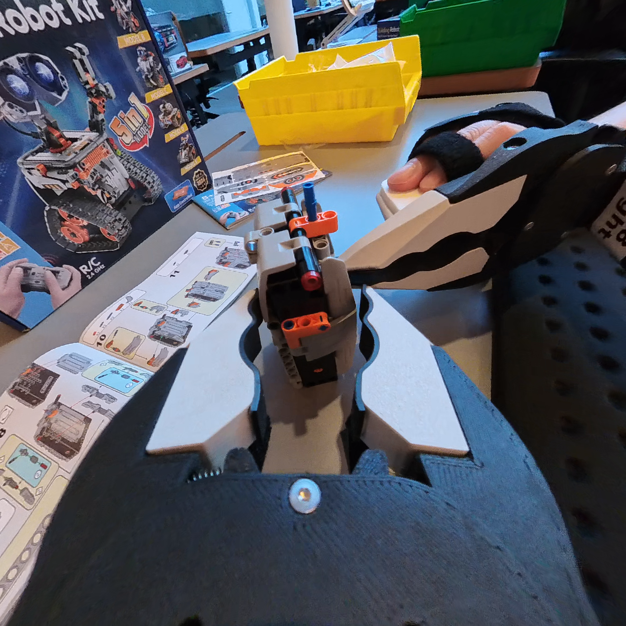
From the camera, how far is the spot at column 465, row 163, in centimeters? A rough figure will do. around 13cm
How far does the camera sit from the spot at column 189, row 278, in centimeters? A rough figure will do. around 29cm
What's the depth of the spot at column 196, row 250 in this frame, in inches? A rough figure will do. around 13in
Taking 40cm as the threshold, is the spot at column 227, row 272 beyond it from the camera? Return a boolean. false
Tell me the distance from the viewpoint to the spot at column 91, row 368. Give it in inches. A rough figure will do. around 8in
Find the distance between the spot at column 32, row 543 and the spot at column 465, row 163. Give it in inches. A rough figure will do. around 12in
